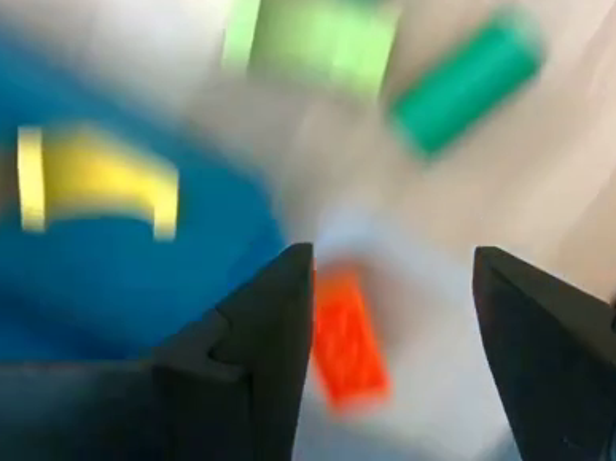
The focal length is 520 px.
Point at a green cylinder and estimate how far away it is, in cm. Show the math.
Location: (467, 83)
Edges: (406, 134), (532, 32)
Size in pixels = √((532 − 406)² + (134 − 32)²) = 162 px
Physical size ≈ 6.1 cm
Distance from the camera = focal length × physical size / size in pixels = 520 × 6.1 / 162 = 19.6 cm
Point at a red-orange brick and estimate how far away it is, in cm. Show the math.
Location: (349, 342)
Edges: (323, 267), (362, 408)
Size in pixels = √((362 − 323)² + (408 − 267)²) = 146 px
Physical size ≈ 7.5 cm
Distance from the camera = focal length × physical size / size in pixels = 520 × 7.5 / 146 = 26.7 cm
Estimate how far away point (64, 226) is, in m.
0.237
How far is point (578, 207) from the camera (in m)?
0.249
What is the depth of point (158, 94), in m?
0.221
